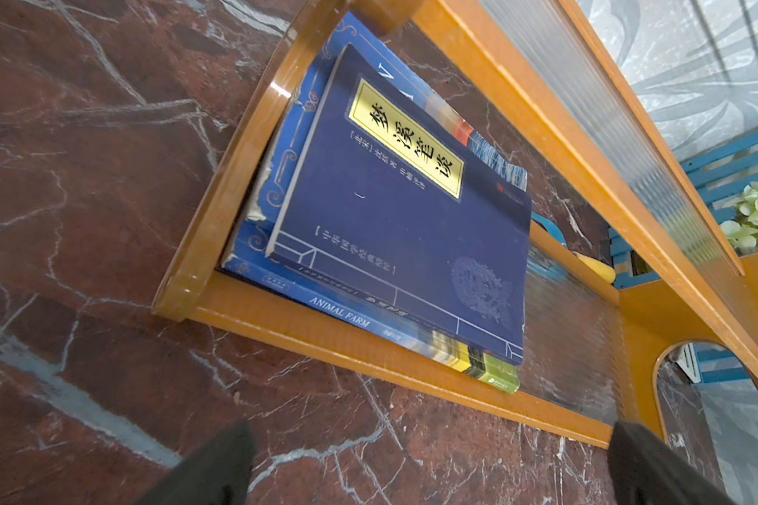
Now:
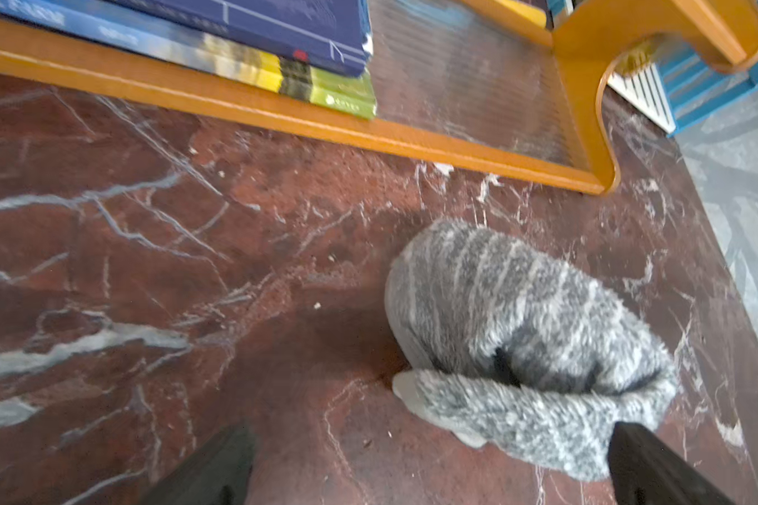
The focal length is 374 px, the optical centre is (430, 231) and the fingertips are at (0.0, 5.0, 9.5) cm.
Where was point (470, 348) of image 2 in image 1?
out of view
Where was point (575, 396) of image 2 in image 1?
out of view
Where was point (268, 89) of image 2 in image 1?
[457, 370]
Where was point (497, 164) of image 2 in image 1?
[582, 434]
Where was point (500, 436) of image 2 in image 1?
out of view
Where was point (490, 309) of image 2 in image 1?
out of view
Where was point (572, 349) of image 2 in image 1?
out of view
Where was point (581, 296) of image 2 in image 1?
out of view
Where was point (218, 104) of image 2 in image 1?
[430, 387]
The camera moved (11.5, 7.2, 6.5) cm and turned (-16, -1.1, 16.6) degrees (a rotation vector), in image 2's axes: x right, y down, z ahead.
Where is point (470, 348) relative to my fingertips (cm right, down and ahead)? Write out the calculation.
In image 1: out of view, so can't triangulate
Depth by eye ≈ 16.6 cm
Right of the camera ≈ 1.8 cm
Down from the camera ≈ 4.9 cm
Offset = (right, down, depth) − fingertips = (1.8, 4.9, 16.6) − (0.0, 5.0, 9.5) = (1.8, -0.1, 7.1) cm
Between the fingers? no
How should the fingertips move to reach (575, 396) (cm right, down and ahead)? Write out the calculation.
In image 1: out of view, so can't triangulate
Depth by eye ≈ 14.1 cm
Right of the camera ≈ 5.5 cm
Down from the camera ≈ 5.8 cm
Offset = (right, down, depth) − fingertips = (5.5, 5.8, 14.1) − (0.0, 5.0, 9.5) = (5.5, 0.8, 4.6) cm
Between the fingers? no
